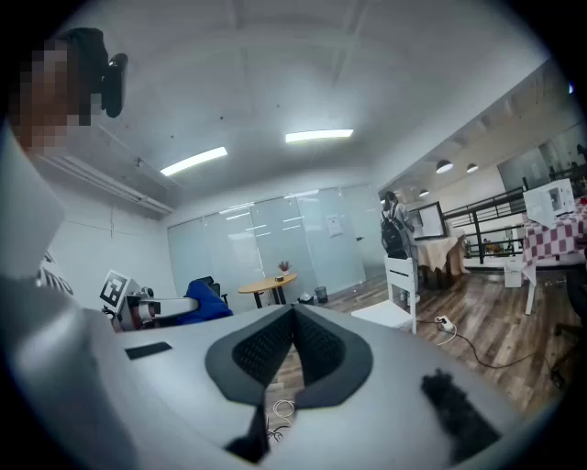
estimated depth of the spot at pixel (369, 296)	7.1 ft
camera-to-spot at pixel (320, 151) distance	10.7 ft
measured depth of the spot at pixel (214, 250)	9.0 ft
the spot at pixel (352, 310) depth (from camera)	6.3 ft
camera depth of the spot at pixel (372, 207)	11.0 ft
